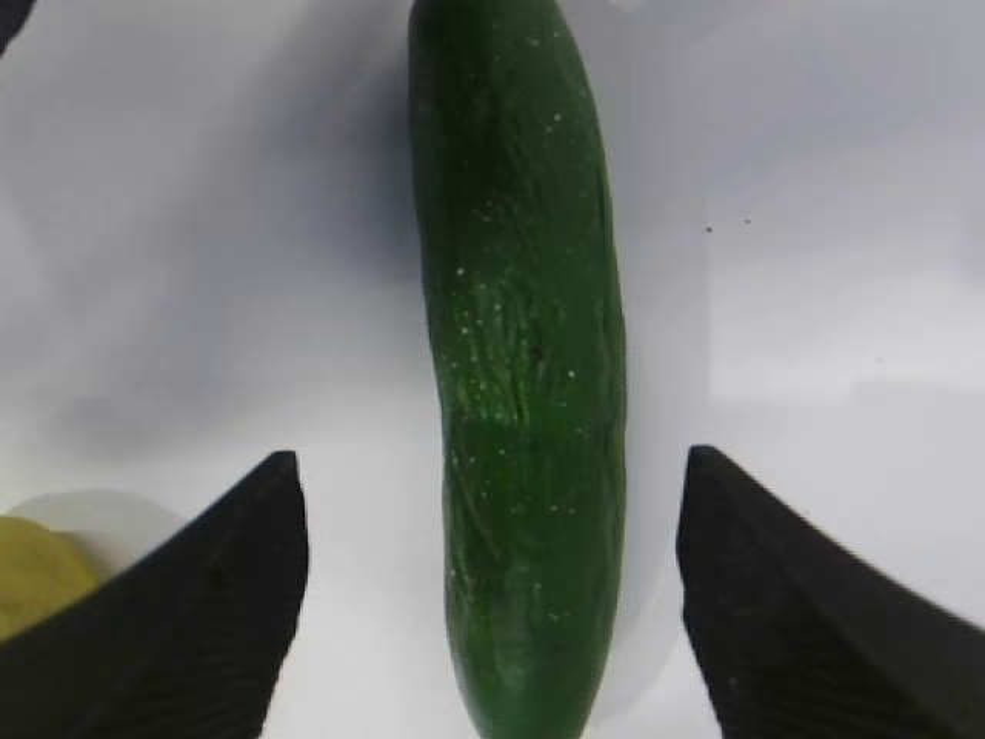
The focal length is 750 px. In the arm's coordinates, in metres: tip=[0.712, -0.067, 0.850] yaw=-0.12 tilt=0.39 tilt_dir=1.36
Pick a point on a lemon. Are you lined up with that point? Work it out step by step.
Lemon: at (39, 575)
Spot straight below the gripper: (479, 457)
Offset right in the image ≈ -0.098 m
Offset up in the image ≈ -0.028 m
Image right, in the arm's axes = (cos(yaw), sin(yaw)) = (cos(-0.12), sin(-0.12)) = (0.993, -0.120)
Image up, in the arm's axes = (-sin(yaw), cos(yaw)) = (0.120, 0.993)
Move = offset right · image right + offset up · image up = -0.098 · (0.993, -0.120) + (-0.028) · (0.120, 0.993) = (-0.101, -0.016) m
Goal = tip + move = (0.712, -0.067) + (-0.101, -0.016) = (0.611, -0.083) m
Distance to move = √((-0.101)² + (-0.016)²) = 0.102 m
Lined up (within 0.02 m)? 0.102 ≥ 0.02, so no
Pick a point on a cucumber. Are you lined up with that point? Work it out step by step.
Cucumber: at (522, 354)
Spot straight below the gripper: (479, 457)
Offset right in the image ≈ 0.009 m
Offset up in the image ≈ 0.021 m
Image right, in the arm's axes = (cos(yaw), sin(yaw)) = (cos(-0.12), sin(-0.12)) = (0.993, -0.120)
Image up, in the arm's axes = (-sin(yaw), cos(yaw)) = (0.120, 0.993)
Move = offset right · image right + offset up · image up = 0.009 · (0.993, -0.120) + 0.021 · (0.120, 0.993) = (0.011, 0.020) m
Goal = tip + move = (0.712, -0.067) + (0.011, 0.020) = (0.723, -0.047) m
Distance to move = √(0.011² + 0.020²) = 0.023 m
Lined up (within 0.02 m)? 0.023 ≥ 0.02, so no
